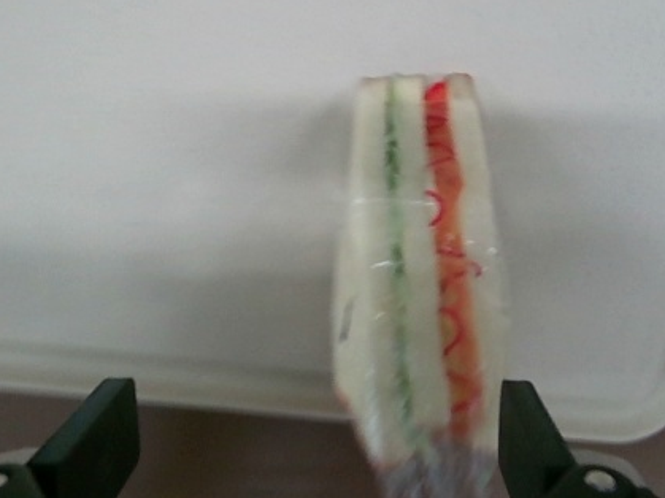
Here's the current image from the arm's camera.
- forward reach from the gripper tips to the tray located at [97, 43]: 9.9 cm
- TCP correction for the tray located at [97, 43]: Left 9.6 cm / up 9.7 cm
